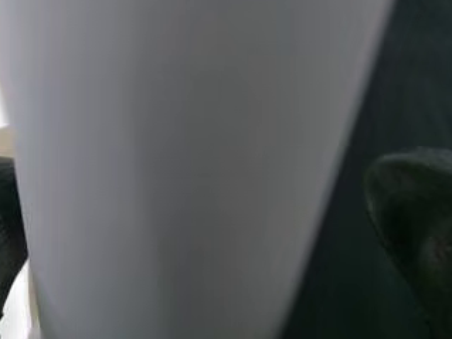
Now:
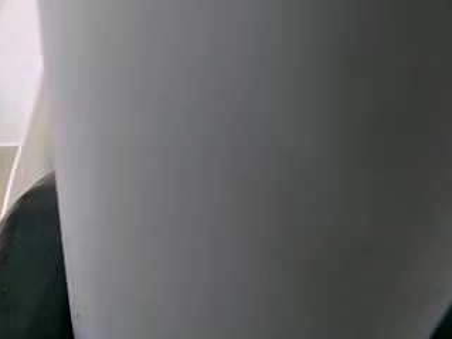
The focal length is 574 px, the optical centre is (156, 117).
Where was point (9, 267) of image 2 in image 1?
on the gripper
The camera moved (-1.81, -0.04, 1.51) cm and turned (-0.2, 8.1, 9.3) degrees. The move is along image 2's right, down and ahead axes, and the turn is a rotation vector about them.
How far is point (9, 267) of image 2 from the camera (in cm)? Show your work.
In image 1: it moves with the camera, so can't triangulate
Depth by eye ≈ 6.1 cm
